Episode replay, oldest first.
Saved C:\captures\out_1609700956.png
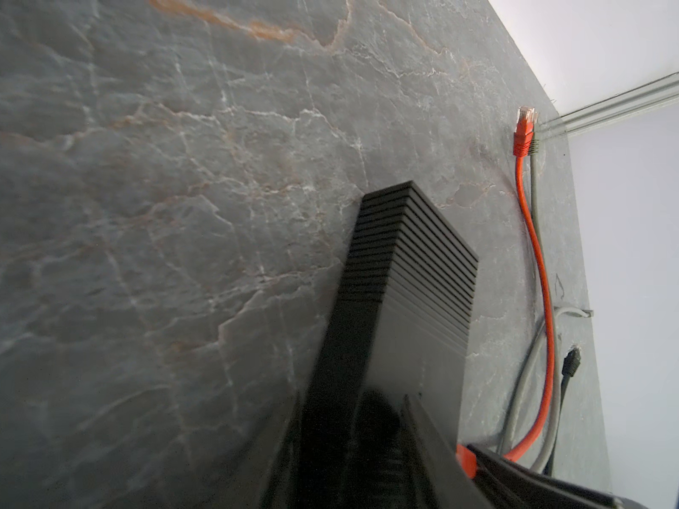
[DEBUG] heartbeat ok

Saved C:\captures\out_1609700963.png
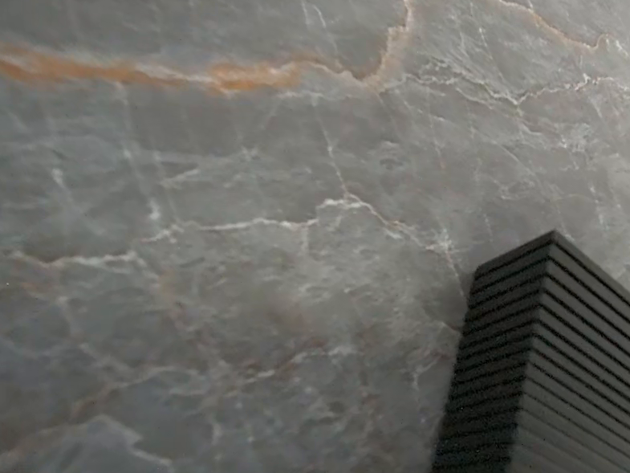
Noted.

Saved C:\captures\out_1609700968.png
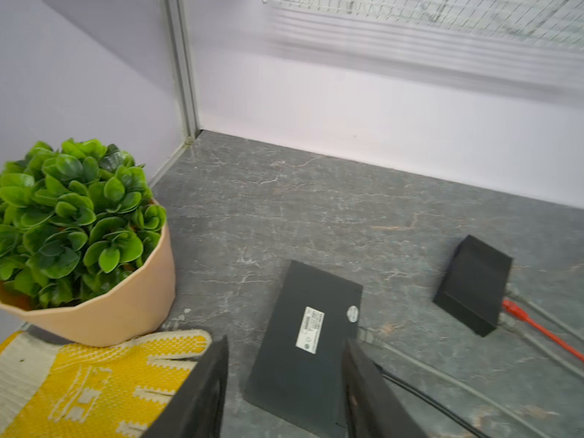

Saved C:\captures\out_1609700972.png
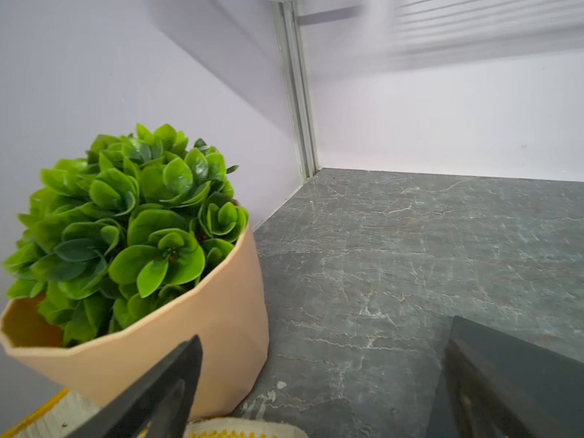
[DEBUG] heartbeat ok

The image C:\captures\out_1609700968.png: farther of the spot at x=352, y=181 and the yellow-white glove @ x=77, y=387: The spot at x=352, y=181.
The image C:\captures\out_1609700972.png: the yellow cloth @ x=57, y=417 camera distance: 20.3 cm.
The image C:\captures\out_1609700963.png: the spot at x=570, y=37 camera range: 19.6 cm.
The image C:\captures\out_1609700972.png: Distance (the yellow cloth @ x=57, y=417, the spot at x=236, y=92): 39.3 cm.
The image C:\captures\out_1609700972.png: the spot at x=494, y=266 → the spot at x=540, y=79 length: 28.7 cm.
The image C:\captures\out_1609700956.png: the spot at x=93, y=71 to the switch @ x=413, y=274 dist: 11.2 cm.
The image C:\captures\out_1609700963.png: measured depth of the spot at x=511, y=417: 9.3 cm.
